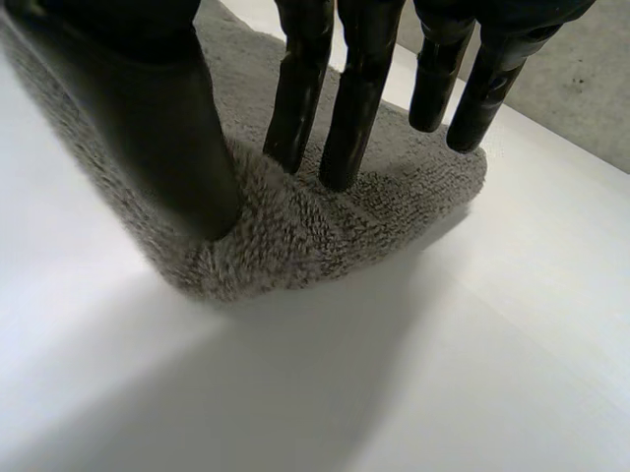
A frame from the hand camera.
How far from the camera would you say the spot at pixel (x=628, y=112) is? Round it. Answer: 51 centimeters
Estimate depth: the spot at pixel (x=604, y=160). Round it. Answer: 54 centimeters
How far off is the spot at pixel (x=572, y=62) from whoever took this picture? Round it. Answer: 53 centimeters
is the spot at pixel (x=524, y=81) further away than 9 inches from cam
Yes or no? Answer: yes
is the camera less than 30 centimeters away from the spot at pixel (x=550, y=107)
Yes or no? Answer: no
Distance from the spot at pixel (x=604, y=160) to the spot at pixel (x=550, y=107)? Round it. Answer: 10 centimeters
